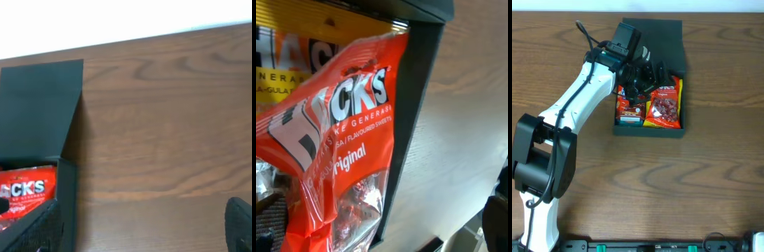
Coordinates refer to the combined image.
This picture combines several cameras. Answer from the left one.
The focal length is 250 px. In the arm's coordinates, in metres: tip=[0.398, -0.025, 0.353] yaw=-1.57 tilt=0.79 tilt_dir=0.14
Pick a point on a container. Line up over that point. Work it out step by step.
Container: at (68, 212)
Spot straight below the gripper: (168, 218)
Error right in the picture ≈ -0.170 m
Error up in the picture ≈ 0.009 m
Picture right, in the arm's axes = (cos(yaw), sin(yaw)) = (cos(-1.57), sin(-1.57)) = (0.001, -1.000)
Picture up, in the arm's axes = (-sin(yaw), cos(yaw)) = (1.000, 0.001)
Move = error right × picture right + error up × picture up = -0.170 × (0.001, -1.000) + 0.009 × (1.000, 0.001) = (0.009, 0.170) m
New position = tip + move = (0.398, -0.025) + (0.009, 0.170) = (0.407, 0.145) m
Distance to move = √(0.009² + 0.170²) = 0.170 m
Lined up to begin with (within 0.02 m)? 0.170 ≥ 0.02, so no
